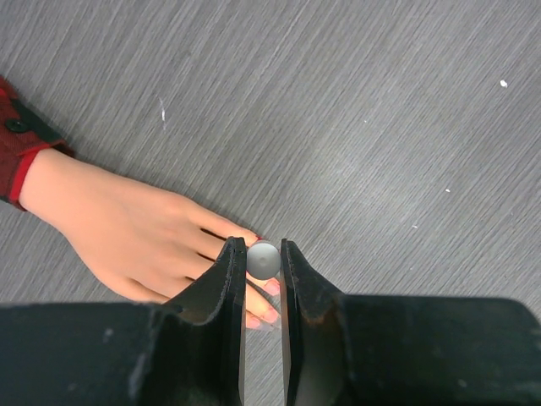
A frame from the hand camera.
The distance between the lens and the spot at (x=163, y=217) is 225 mm.
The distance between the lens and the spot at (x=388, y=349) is 31 mm.
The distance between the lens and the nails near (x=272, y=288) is 248 mm.
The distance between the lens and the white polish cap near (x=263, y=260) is 125 mm.
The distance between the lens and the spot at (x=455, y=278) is 247 mm.
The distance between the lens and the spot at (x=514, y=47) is 220 mm.
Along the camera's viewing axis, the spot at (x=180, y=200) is 232 mm out.
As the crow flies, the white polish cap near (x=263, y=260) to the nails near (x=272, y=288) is 130 mm.
